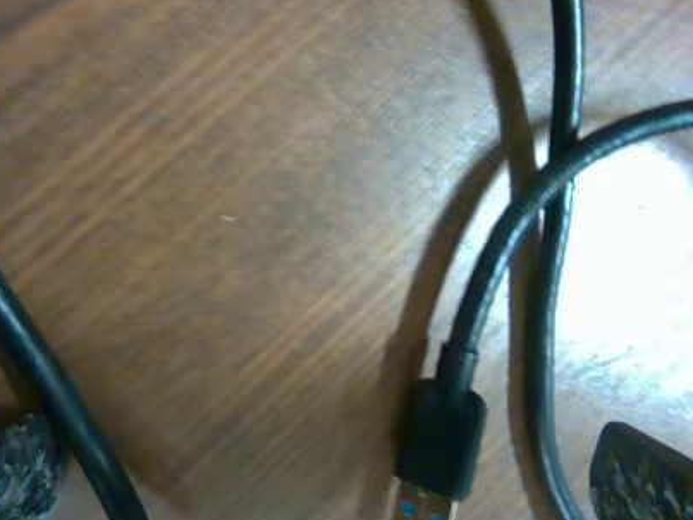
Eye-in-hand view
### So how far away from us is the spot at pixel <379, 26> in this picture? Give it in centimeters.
10.8 cm or so.

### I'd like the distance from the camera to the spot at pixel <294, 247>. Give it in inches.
It's 4.3 in away.

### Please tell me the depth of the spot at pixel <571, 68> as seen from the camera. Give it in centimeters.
The depth is 11.4 cm.

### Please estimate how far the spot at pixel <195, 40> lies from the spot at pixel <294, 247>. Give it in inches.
Around 1.6 in.

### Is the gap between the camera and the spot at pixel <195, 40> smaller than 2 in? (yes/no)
no

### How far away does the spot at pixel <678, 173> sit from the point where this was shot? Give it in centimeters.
It's 13.4 cm away.

